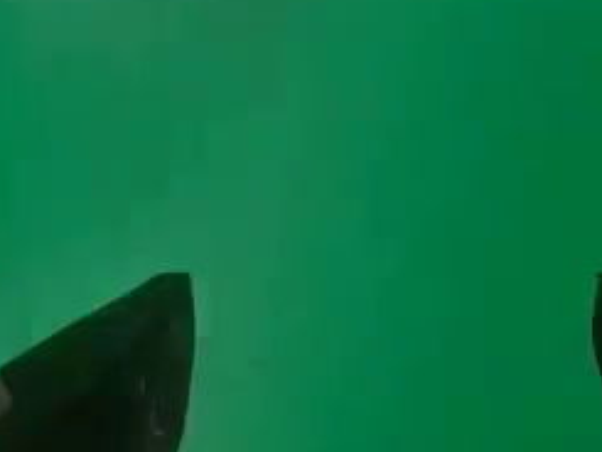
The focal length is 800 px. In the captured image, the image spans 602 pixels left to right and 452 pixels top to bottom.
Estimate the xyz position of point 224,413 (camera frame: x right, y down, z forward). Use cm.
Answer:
(-2.3, 5.7, 25.0)

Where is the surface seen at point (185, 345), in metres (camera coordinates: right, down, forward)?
(-0.014, 0.015, 0.102)

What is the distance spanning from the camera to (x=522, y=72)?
268 millimetres

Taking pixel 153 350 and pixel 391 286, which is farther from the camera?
pixel 391 286

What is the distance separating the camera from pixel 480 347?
281 mm

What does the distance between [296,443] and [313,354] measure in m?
0.029

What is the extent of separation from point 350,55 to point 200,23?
0.157 ft

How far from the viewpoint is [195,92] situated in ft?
0.749

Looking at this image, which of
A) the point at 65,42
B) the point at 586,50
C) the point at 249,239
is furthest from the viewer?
the point at 586,50

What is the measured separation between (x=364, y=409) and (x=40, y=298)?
111 mm

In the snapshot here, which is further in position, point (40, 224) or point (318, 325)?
point (318, 325)

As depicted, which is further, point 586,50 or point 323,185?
point 586,50

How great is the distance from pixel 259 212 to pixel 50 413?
0.175 m

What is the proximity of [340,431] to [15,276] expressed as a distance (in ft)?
0.375

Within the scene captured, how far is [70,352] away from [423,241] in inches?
7.66

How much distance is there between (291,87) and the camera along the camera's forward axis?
239mm

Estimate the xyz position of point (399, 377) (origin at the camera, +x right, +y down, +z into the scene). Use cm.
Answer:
(3.3, 5.0, 27.0)

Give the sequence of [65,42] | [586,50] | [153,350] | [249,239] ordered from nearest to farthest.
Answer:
[153,350]
[65,42]
[249,239]
[586,50]

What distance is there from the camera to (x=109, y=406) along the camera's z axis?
7.6 centimetres

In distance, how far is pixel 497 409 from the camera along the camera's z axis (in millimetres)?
288

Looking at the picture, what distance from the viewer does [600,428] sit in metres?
0.309

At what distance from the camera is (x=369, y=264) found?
0.850 feet

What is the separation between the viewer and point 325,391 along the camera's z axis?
26.1 cm
